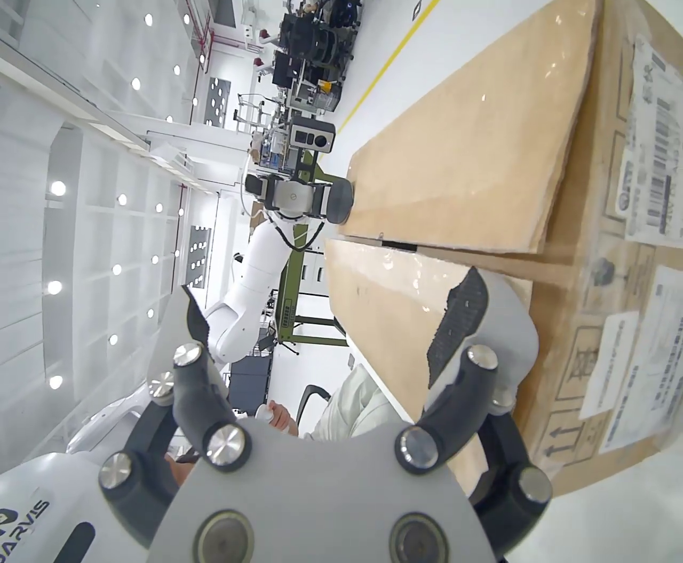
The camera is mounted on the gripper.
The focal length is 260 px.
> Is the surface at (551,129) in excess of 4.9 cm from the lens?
Yes.
